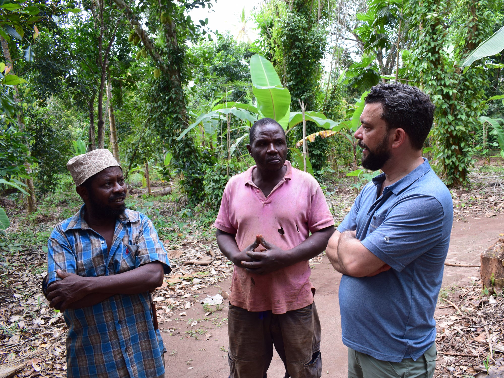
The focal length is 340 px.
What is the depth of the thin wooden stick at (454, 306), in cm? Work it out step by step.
Edges: (443, 298), (462, 315)
Real size: about 26.3 cm
Size in the image = sqrt((462 - 443)^2 + (315 - 298)^2) = 25 px
Depth = focal length * real size / size in the image = 340 * 26.3 / 25 = 357.7 cm
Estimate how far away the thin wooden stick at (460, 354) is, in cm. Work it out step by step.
Edges: (438, 352), (478, 356)
Real size: about 31.8 cm
Size in the image = sqrt((478 - 438)^2 + (356 - 352)^2) = 40 px
Depth = focal length * real size / size in the image = 340 * 31.8 / 40 = 270.3 cm
